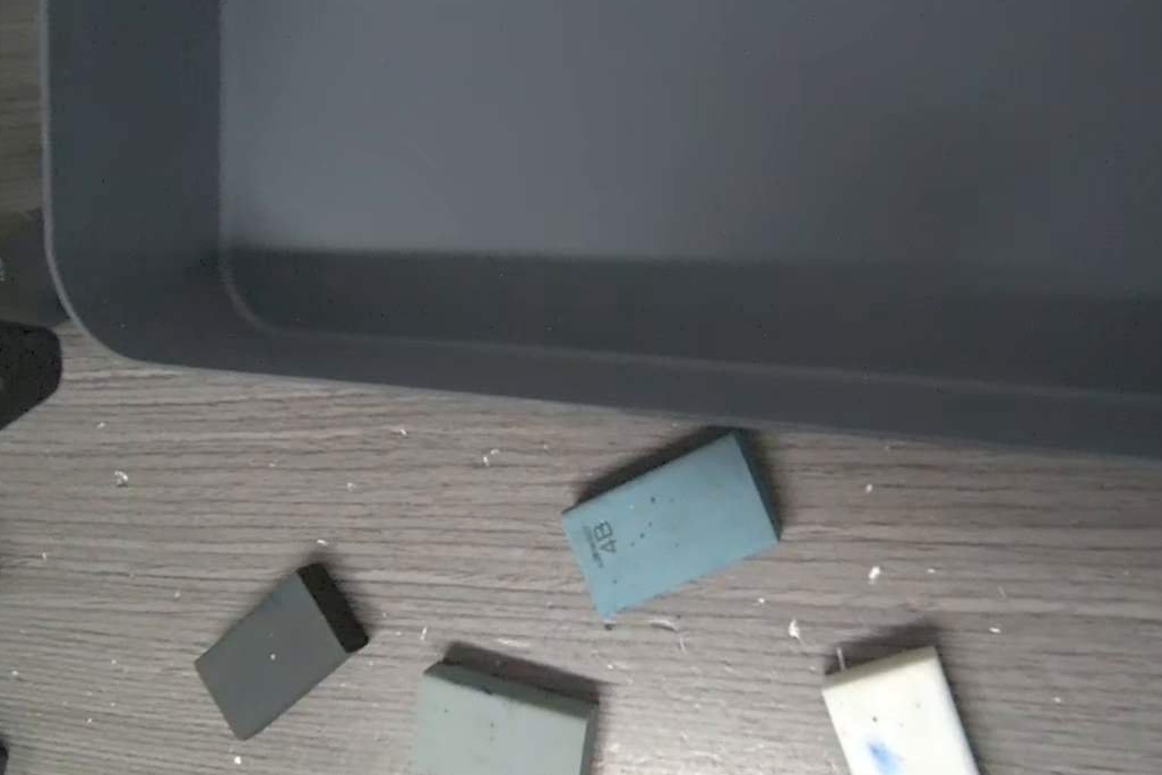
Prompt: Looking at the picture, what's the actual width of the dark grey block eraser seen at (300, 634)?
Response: 2.5 centimetres

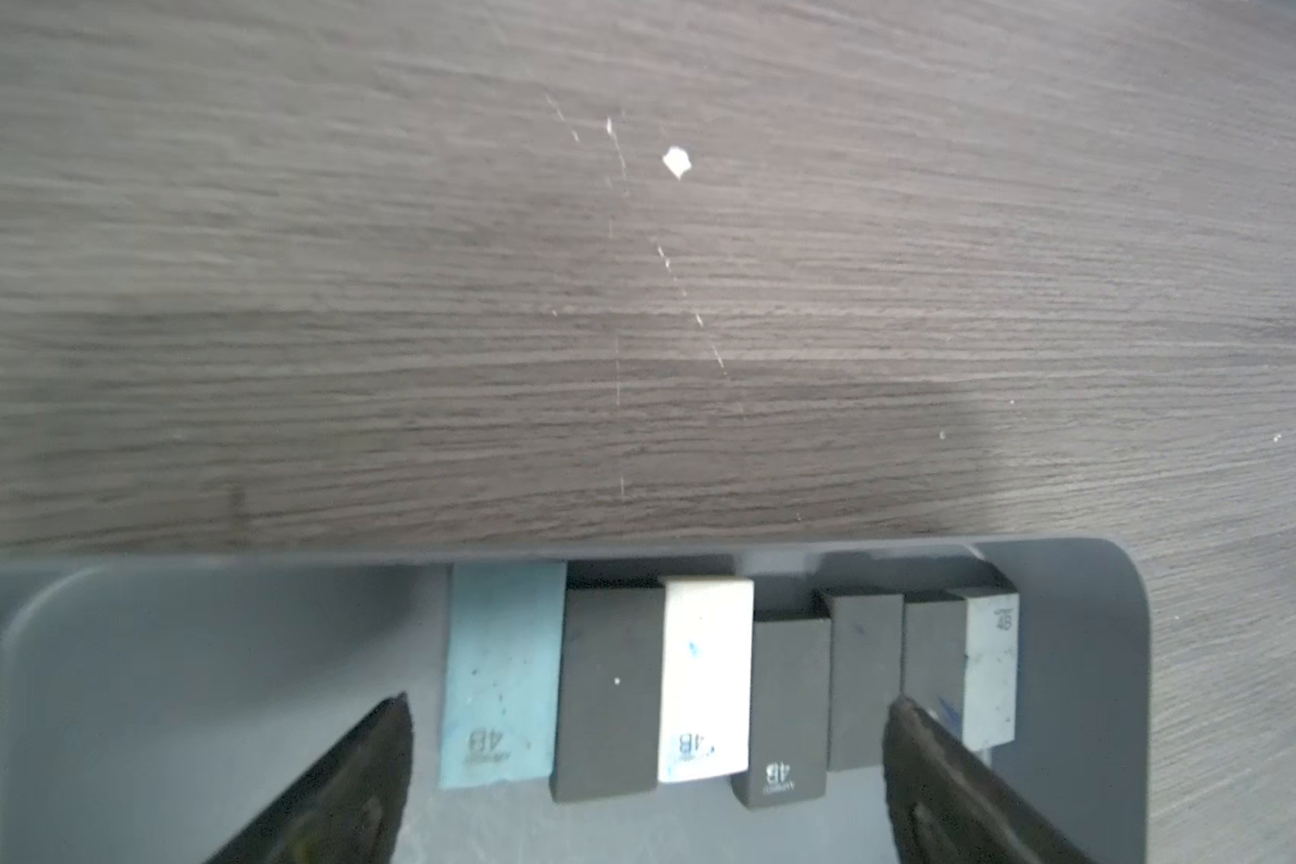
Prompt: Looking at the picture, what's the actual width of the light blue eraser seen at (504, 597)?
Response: 2.3 centimetres

